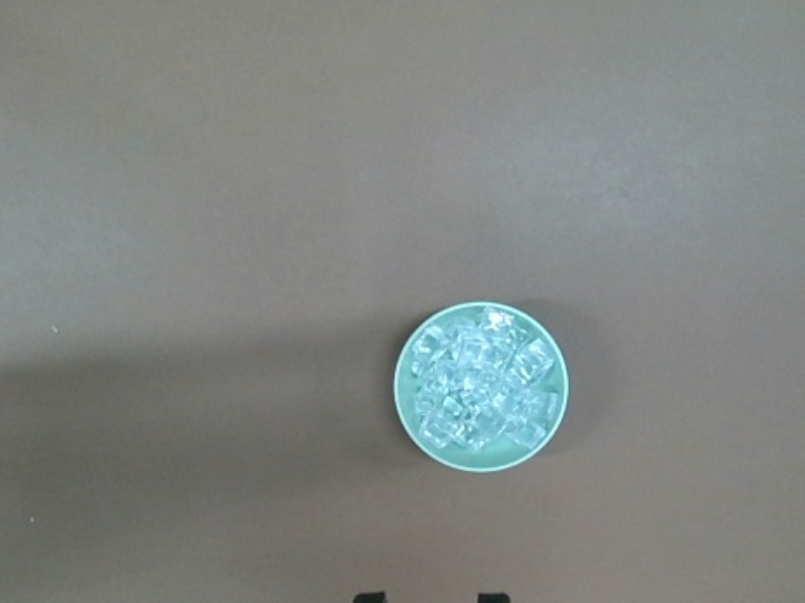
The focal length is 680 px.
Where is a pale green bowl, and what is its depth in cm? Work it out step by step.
Position in the image: (482, 386)
Edges: (393, 387), (569, 387)
Span in pixels = 569 - 393 = 176 px
Physical span ≈ 13.6 cm
Distance from the camera = focal length * physical span / span in pixels = 680 * 13.6 / 176 = 52.5 cm
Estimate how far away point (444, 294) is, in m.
0.56
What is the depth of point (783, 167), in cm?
52.9
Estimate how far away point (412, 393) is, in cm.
53.6
